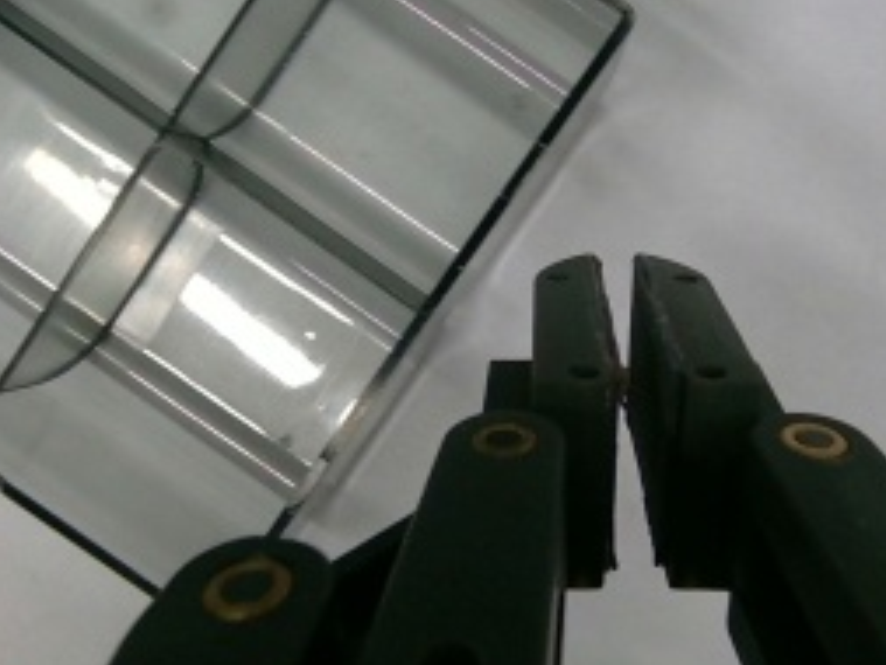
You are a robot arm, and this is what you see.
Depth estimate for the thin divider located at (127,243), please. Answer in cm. I'd estimate 16.5 centimeters.
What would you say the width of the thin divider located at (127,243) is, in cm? Probably around 1.3 centimeters.
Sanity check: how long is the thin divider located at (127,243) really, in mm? My estimate is 64 millimeters.
